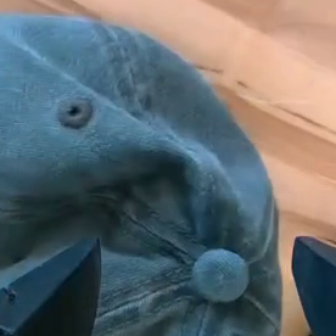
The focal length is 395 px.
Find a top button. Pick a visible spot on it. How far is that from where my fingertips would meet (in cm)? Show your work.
Where the fingertips would meet: at (205, 251), depth ≈ 10.9 cm
Top button: at (220, 274), depth ≈ 13.0 cm
Ahead = object depth - fingertip depth = 13.0 - 10.9 = 2.1 cm
Right of the fingertips ≈ 0.7 cm
Down from the fingertips ≈ 1.1 cm
Distance = sqrt(ahead^2 + right^2 + down^2) = sqrt(2.1^2 + 0.7^2 + 1.1^2) = 2.5 cm
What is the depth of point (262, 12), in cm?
16.2
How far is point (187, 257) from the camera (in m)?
0.134
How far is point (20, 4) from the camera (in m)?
0.161
